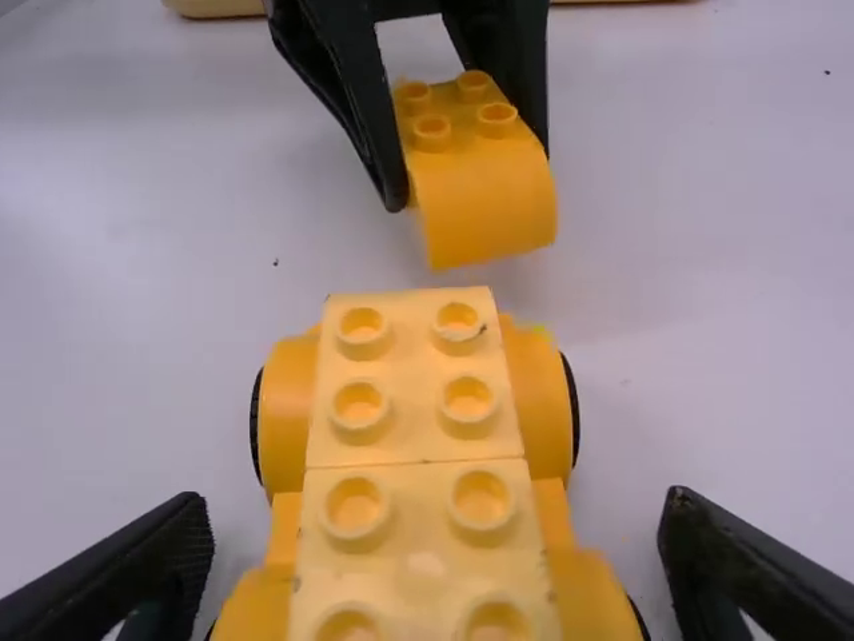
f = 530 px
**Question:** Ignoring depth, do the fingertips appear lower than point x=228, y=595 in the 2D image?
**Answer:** no

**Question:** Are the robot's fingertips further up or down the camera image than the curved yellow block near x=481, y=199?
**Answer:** down

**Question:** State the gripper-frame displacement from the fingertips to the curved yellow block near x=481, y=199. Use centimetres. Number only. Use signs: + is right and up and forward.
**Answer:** (+1.1, +4.7, +4.9)

